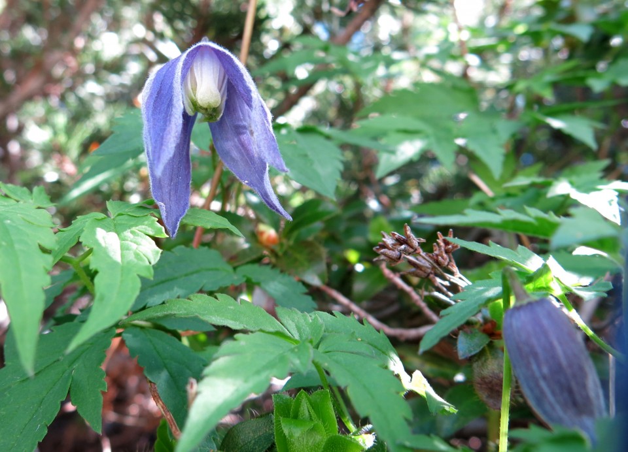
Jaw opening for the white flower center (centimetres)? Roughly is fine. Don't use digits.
One centimetre

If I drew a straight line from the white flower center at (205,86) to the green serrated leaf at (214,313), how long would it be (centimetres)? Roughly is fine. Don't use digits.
Five centimetres

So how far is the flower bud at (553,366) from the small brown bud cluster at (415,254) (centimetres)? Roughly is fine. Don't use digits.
Seven centimetres

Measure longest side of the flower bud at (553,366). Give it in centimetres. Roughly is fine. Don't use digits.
Three centimetres

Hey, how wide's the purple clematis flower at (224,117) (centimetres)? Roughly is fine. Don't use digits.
Three centimetres

